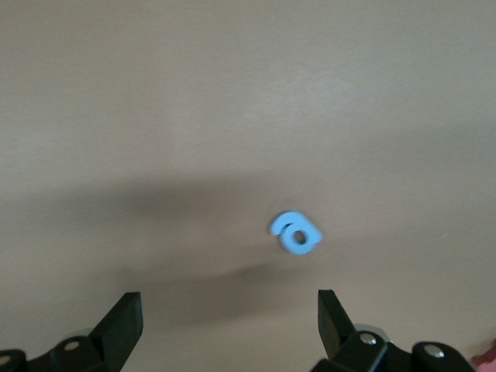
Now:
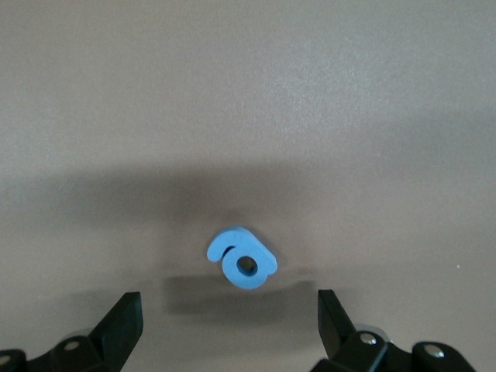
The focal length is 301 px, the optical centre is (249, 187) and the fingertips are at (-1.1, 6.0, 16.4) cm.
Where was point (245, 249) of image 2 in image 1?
[298, 225]
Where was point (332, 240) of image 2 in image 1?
[358, 218]
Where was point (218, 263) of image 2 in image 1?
[278, 236]
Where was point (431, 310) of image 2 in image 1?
[426, 268]
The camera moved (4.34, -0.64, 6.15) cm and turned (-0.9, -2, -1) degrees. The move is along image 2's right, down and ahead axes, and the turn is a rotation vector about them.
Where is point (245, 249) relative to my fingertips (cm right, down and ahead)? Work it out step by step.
Same point in image 1: (298, 225)
Lens distortion: small
Corrected for the turn = (298, 225) rotated by (0.9, 2, 1) degrees = (308, 221)
Disparity in x = 308 − 245 = 63 px
Pixels from centre = 308 − 249 = 59 px
Depth = (focal length × move right − pixels from centre × move ahead) / disparity = (301 × 4.34 − 59 × 6.15) / 63 = (1306.34 − 362.85) / 63 = 943.49 / 63 = 15.0 cm
Right of the camera = (x − centre x) × depth / focal length = (245 − 249) × 15.0 / 301 = -0.2 cm
Down from the camera = (y − centre y) × depth / focal length = (249 − 187) × 15.0 / 301 = 3.1 cm
From the fingertips = (right, down, depth) − fingertips = (-0.2, 3.1, 15.0) − (-1.1, 6.0, 16.4) = (0.9, -2.9, -1.4) cm
Would closing now pinch that exact spot? no
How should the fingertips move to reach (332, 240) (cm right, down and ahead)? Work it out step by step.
Same point in image 1: (358, 218)
Lens distortion: small
Corrected for the turn = (358, 218) rotated by (0.9, 2, 1) degrees = (369, 216)
Disparity in x = 369 − 332 = 37 px
Pixels from centre = 369 − 249 = 120 px
Depth = (focal length × move right − pixels from centre × move ahead) / disparity = (301 × 4.34 − 120 × 6.15) / 37 = (1306.34 − 738) / 37 = 568.34 / 37 = 15.4 cm
Right of the camera = (x − centre x) × depth / focal length = (332 − 249) × 15.4 / 301 = 4.2 cm
Down from the camera = (y − centre y) × depth / focal length = (240 − 187) × 15.4 / 301 = 2.7 cm
From the fingertips = (right, down, depth) − fingertips = (4.2, 2.7, 15.4) − (-1.1, 6.0, 16.4) = (5.3, -3.3, -1.0) cm
Would closing now pinch that exact spot? no
